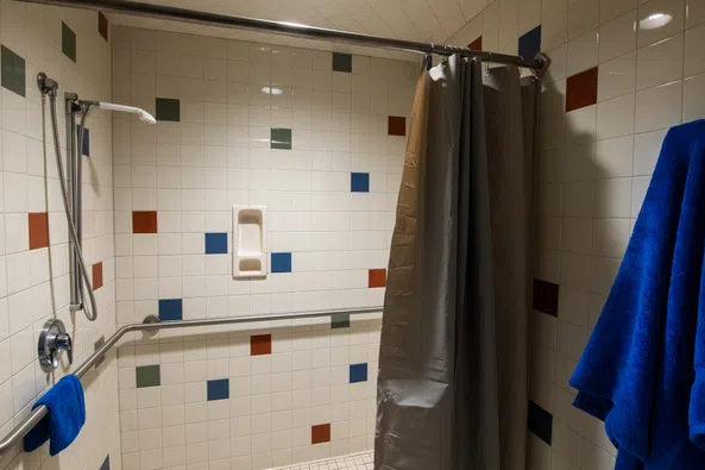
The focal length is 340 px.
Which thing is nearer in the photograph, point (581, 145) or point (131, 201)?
point (581, 145)

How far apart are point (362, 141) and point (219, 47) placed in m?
0.76

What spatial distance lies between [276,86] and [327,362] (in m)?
1.35

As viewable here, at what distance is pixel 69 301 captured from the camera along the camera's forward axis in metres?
1.03

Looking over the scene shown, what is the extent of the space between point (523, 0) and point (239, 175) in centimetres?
124

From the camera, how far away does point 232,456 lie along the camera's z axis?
160 centimetres

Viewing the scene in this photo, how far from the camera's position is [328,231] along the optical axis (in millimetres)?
1665

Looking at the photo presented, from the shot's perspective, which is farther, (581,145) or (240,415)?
(240,415)

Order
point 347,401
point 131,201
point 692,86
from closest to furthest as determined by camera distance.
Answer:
1. point 692,86
2. point 131,201
3. point 347,401

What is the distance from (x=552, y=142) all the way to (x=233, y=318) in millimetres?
1400

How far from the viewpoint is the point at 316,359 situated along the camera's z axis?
1.69 metres

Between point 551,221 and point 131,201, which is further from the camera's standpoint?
point 131,201

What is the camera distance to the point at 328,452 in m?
1.74

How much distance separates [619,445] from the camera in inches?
26.6

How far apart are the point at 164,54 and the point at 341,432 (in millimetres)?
1956

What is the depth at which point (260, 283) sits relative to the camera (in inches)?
62.1

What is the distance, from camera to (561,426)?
3.21ft

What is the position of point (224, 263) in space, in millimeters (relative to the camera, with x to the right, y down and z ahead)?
(-588, 127, 1528)

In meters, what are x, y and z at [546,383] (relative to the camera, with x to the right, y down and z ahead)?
(0.57, 0.44, 1.03)

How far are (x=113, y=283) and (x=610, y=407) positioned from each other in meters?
1.70

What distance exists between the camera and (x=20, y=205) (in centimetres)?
81

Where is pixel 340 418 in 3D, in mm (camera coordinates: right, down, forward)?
(-67, 929, 1749)

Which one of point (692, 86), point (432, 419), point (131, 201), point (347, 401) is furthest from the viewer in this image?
point (347, 401)
